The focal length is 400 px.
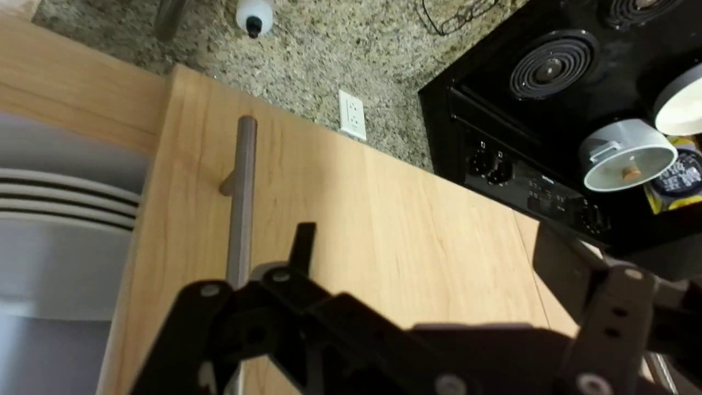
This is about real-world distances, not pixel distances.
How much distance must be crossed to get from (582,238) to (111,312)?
117.8 cm

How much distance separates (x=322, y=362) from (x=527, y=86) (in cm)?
109.5

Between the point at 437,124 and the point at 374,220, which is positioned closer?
the point at 374,220

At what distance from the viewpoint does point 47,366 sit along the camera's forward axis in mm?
367

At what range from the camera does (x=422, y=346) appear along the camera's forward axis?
3.11 inches

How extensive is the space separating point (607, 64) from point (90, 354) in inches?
45.92

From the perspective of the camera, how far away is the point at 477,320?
34.2cm

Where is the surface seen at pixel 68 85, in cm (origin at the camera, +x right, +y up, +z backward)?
(-17.3, 6.9, -24.4)

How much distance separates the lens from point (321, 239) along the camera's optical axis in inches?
10.54

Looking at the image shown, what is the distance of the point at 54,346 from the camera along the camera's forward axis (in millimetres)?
376

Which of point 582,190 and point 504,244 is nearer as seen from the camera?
point 504,244

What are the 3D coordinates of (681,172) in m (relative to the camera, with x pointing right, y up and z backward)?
(1.023, 0.080, -1.258)

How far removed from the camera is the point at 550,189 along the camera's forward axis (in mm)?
1135

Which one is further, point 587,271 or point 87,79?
point 87,79

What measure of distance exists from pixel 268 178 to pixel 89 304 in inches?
9.39

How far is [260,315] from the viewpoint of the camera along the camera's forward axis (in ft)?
0.366

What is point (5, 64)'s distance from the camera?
0.751ft
